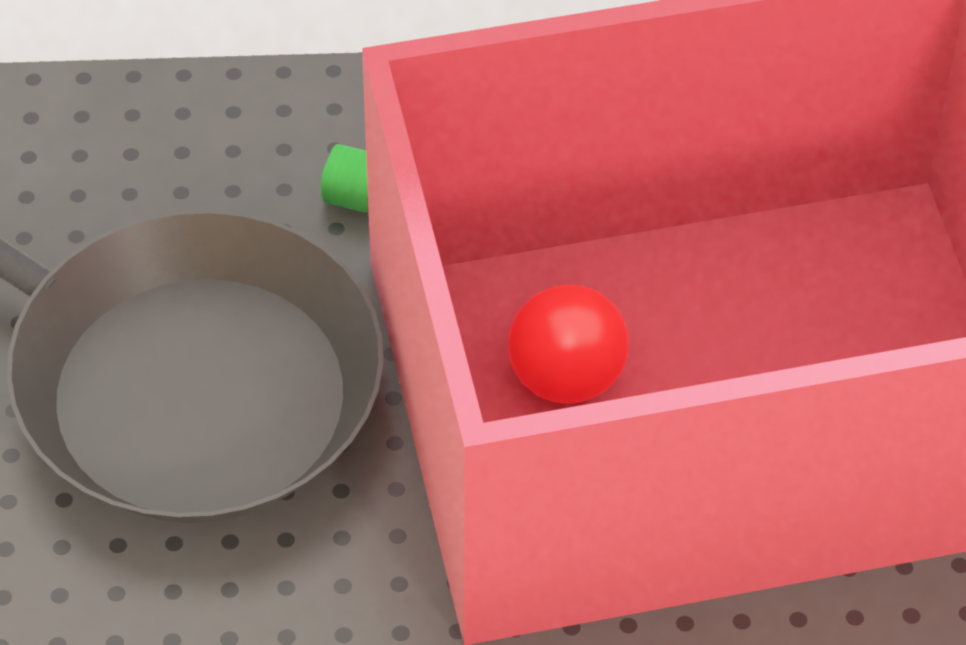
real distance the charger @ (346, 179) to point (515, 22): 0.35 m
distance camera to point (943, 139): 2.01 m
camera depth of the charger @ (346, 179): 2.02 m
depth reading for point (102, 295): 1.99 m
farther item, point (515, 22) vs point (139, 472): Point (515, 22)
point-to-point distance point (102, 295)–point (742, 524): 0.47 m
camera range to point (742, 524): 1.80 m
